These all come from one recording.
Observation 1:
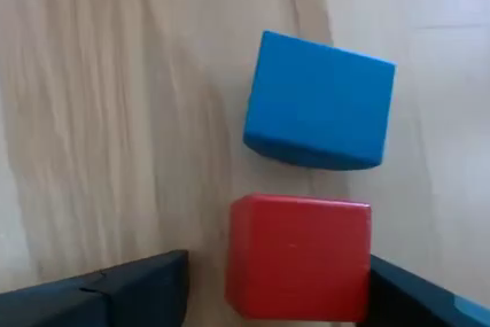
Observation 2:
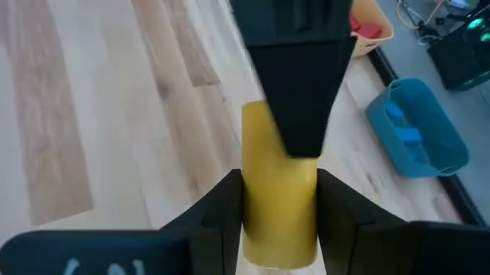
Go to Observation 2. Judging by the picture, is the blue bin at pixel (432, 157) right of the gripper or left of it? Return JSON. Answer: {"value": "right"}
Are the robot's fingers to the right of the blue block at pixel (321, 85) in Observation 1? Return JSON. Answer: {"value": false}
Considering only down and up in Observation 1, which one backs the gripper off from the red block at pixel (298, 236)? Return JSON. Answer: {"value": "down"}
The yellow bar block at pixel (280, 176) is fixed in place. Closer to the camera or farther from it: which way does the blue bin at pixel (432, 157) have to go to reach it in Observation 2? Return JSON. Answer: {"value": "closer"}
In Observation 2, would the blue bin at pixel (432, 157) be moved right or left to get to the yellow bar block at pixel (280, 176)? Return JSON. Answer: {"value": "left"}
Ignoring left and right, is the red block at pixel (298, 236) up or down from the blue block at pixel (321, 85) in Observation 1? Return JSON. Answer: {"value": "down"}
